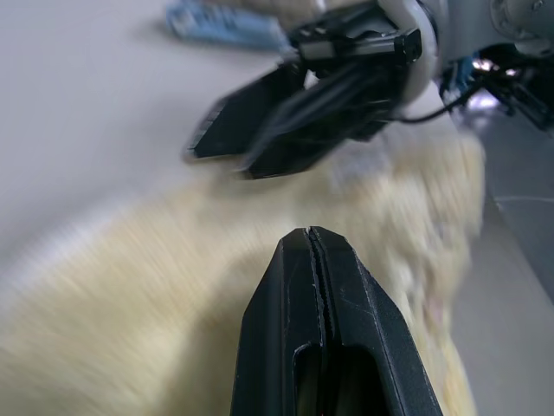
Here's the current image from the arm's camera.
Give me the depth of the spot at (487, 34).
around 18.4 cm
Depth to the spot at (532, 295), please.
around 15.7 cm
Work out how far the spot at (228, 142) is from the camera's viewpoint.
around 13.1 cm
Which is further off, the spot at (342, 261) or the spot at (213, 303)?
the spot at (213, 303)
